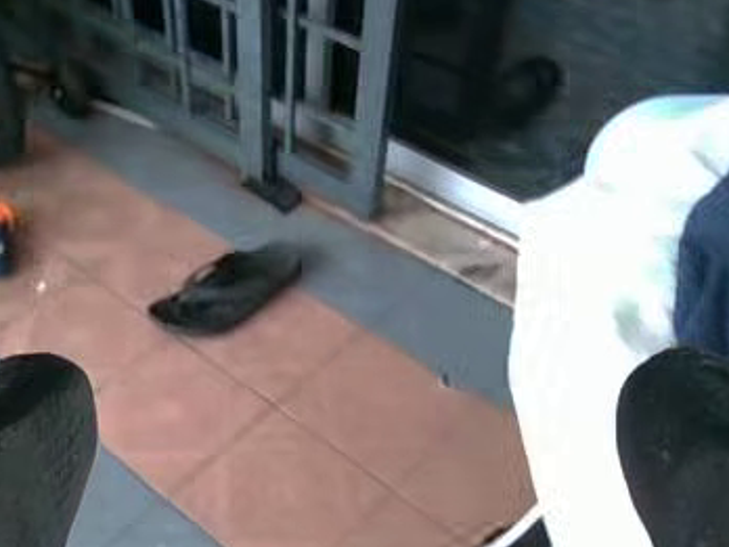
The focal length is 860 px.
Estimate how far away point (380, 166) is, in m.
1.246
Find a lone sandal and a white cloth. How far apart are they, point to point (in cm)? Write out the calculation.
Lone sandal: at (229, 290), depth ≈ 118.3 cm
White cloth: at (583, 439), depth ≈ 31.3 cm
Offset across the image ≈ 24.4 cm
Depth offset = 118.3 − 31.3 = 87.0 cm
Straight-line distance = √(offset across the image² + depth offset²) = √(24.4² + 87.0²) = 90.4 cm
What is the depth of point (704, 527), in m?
0.081
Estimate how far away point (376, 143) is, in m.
1.210
